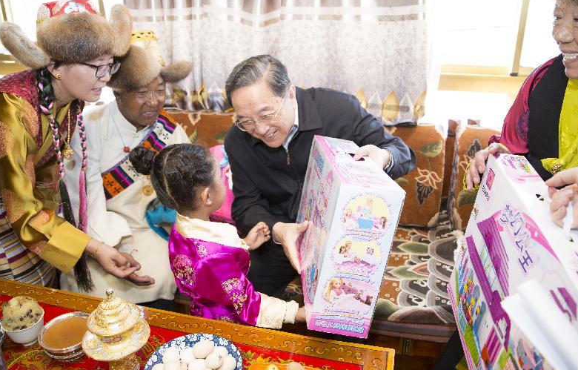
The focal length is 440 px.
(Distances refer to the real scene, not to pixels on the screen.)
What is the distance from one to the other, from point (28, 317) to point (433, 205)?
6.06ft

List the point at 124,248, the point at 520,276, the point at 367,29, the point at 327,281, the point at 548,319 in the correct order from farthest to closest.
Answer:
1. the point at 367,29
2. the point at 124,248
3. the point at 327,281
4. the point at 520,276
5. the point at 548,319

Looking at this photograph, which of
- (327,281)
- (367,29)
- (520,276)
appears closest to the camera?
(520,276)

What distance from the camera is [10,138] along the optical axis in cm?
154

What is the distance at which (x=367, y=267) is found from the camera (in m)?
1.06

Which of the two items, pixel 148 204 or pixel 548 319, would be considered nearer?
pixel 548 319

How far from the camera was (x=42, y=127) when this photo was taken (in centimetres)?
171

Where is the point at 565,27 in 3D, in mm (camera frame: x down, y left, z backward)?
(-422, -741, -1176)

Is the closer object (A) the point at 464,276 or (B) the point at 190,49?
(A) the point at 464,276

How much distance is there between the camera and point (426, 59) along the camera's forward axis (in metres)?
2.35

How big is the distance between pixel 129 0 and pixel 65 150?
1.24 m

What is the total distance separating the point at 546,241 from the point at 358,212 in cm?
37

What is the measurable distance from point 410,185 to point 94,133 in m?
1.60

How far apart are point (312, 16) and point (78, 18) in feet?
4.29

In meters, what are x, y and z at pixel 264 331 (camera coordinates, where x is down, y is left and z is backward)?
(0.43, 0.07, -1.31)

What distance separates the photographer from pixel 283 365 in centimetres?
118

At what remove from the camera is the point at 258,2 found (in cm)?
244

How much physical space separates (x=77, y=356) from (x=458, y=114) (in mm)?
2334

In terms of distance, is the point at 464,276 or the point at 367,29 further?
the point at 367,29

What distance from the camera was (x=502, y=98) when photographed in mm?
2656

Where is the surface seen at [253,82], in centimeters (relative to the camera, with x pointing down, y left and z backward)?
(-36, 12, -151)

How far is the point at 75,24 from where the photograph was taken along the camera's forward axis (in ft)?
5.03

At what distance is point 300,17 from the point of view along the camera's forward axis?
2.45m
